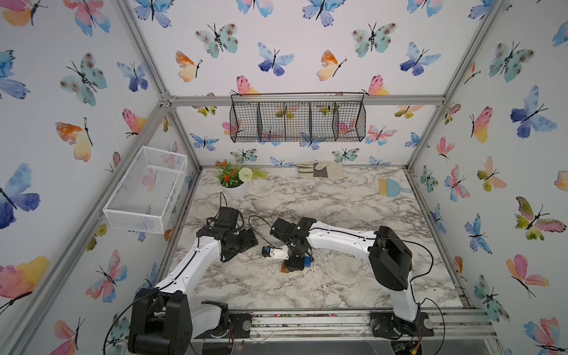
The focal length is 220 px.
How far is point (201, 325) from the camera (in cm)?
54.7
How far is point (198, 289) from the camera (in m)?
0.838
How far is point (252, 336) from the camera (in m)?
0.736
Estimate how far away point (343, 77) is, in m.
0.903
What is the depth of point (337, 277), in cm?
86.3
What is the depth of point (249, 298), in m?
0.816
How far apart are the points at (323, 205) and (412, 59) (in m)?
0.690
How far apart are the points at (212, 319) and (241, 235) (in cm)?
26.3
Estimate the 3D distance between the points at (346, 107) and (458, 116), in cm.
45.8
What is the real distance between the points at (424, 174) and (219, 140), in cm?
107.2
